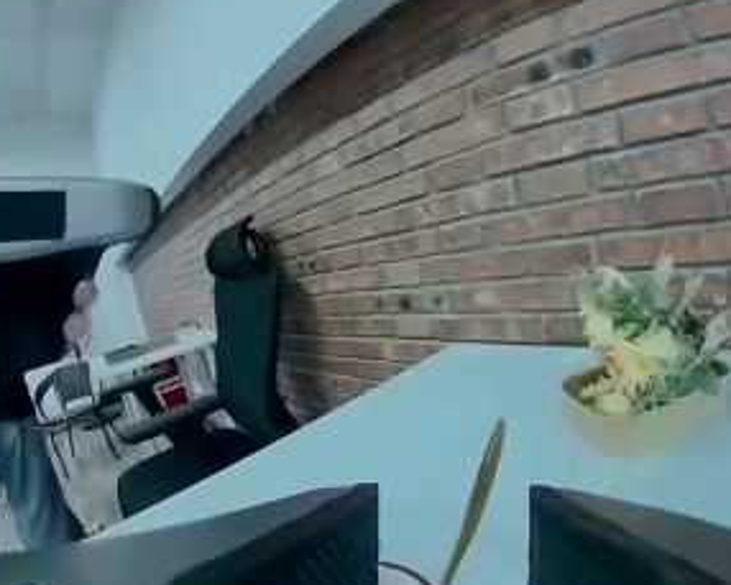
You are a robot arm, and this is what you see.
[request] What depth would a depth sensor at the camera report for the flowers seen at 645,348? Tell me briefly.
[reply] Roughly 28.8 cm.
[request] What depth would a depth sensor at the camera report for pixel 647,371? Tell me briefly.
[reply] Roughly 27.0 cm.
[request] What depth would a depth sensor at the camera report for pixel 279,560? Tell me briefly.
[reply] Roughly 6.6 cm.
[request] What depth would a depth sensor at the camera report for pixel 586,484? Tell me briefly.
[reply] Roughly 26.7 cm.
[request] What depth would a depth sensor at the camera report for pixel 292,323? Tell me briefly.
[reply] Roughly 124.9 cm.
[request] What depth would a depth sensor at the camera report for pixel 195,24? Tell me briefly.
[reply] Roughly 109.1 cm.
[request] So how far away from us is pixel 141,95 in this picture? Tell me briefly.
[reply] I'd say 171.4 cm.
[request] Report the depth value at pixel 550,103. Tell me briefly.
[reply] Roughly 49.4 cm.
